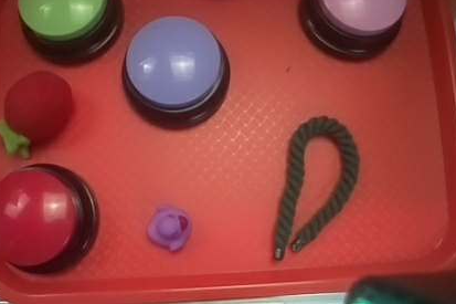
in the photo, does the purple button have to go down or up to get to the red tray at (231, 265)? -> Down.
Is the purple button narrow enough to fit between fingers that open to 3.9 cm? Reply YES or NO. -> NO.
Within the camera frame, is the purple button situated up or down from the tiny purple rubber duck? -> Up.
